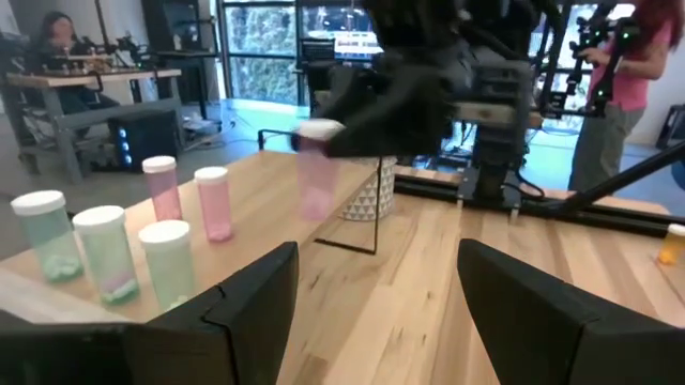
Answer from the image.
If you kept only the pixel columns with index below width / 2, would the pink bottle located at <210, 175> still be visible?
Yes
Interpolating halfway from the pink bottle located at <210, 175> toward the white cap located at <39, 202>, is the new point to the left or right of where you started?
Left
